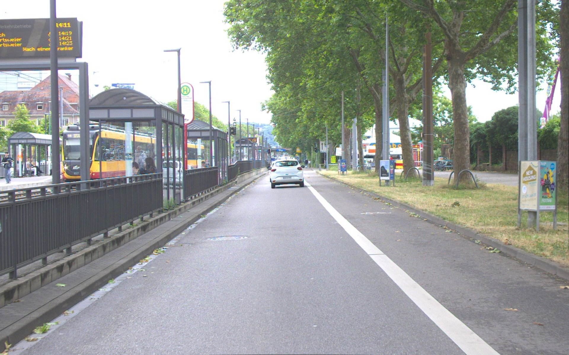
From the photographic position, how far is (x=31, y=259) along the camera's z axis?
11245mm

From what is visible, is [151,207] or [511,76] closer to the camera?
[151,207]

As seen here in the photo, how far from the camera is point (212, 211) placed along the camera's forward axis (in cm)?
2866

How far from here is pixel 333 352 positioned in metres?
7.94

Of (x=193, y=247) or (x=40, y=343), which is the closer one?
(x=40, y=343)

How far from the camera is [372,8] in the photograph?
52.6 metres

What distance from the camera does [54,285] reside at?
11.7 metres

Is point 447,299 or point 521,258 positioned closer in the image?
point 447,299

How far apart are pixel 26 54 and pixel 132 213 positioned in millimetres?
3910

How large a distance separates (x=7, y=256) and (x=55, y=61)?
599 centimetres

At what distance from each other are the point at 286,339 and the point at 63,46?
6822 millimetres

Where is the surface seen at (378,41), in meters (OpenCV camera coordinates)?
(5.49, -7.50, 57.79)

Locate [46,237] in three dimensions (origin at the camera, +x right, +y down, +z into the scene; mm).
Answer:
(-2779, 742, 11971)

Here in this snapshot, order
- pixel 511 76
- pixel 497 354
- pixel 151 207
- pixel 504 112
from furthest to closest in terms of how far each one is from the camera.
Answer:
pixel 504 112 → pixel 511 76 → pixel 151 207 → pixel 497 354

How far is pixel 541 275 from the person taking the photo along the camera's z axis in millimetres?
12421

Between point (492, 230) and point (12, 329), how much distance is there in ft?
34.5

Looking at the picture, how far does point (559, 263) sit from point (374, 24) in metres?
40.4

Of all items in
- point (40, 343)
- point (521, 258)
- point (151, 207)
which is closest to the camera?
point (40, 343)

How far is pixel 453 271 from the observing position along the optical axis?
13.1 meters

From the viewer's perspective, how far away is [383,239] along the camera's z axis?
1810cm

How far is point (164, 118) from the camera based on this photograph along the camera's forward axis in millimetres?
25652

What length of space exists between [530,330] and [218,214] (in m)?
18.9

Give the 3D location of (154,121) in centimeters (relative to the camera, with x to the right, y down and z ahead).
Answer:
(-357, -146, 2836)
